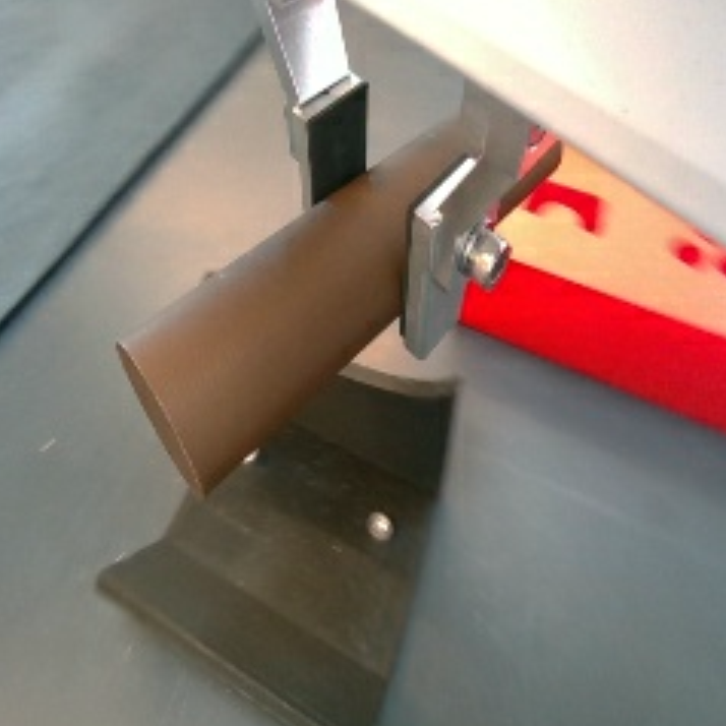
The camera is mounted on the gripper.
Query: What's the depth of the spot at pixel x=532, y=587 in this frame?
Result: Close to 22.2 centimetres.
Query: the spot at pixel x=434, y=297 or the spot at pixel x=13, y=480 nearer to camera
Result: The spot at pixel x=434, y=297 is closer to the camera.
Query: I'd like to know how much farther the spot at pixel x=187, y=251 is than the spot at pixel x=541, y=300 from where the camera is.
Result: Roughly 7.6 centimetres farther from the camera.
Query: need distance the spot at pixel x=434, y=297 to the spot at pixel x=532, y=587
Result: About 15.2 centimetres.
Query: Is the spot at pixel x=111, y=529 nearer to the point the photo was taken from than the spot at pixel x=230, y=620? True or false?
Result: False.
